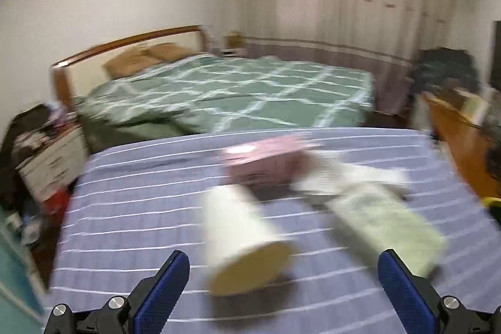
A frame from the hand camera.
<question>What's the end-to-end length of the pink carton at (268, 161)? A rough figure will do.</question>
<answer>4 inches</answer>
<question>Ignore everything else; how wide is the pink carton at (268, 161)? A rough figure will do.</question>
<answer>2 inches</answer>
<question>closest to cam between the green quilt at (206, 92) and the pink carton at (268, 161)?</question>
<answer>the pink carton</answer>
